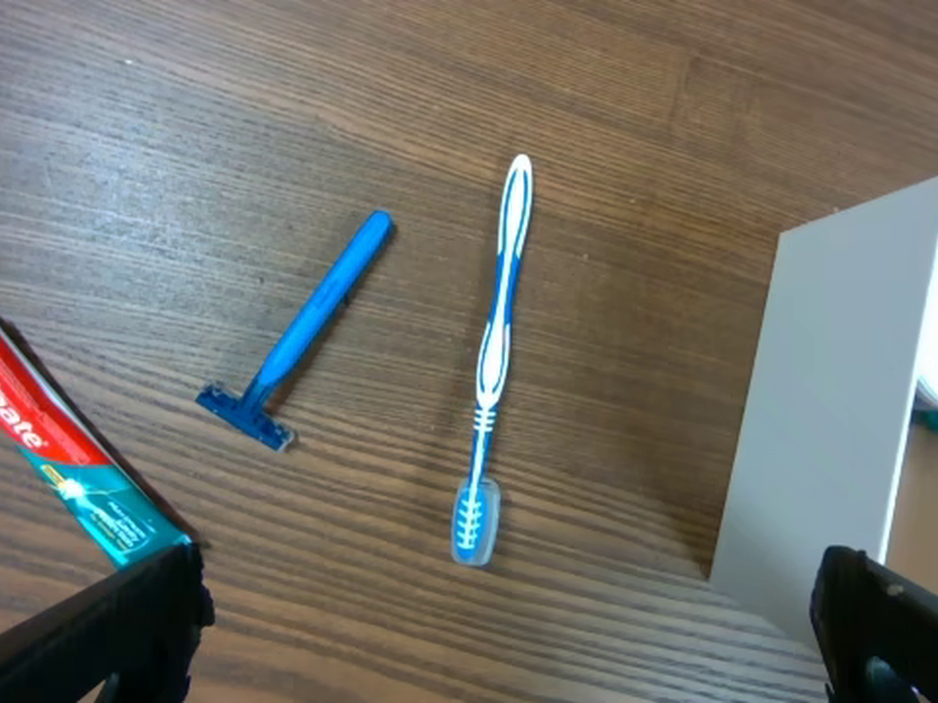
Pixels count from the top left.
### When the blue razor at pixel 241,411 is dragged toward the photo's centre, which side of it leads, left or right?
Right.

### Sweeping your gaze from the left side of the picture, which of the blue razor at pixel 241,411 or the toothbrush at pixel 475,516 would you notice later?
The toothbrush.

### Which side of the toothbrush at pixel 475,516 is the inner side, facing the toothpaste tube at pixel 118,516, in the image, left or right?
Left.

